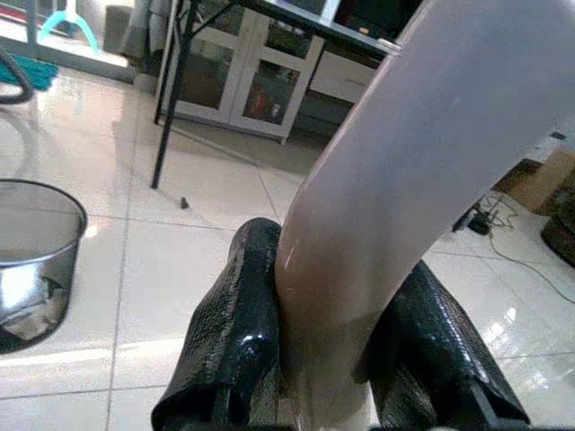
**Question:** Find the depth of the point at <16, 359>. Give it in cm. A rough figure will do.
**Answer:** 68 cm.

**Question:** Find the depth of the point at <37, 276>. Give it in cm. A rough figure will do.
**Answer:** 60 cm.

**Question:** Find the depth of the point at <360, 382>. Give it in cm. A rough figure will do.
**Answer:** 7 cm.

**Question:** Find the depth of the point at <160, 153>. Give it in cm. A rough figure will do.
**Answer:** 118 cm.

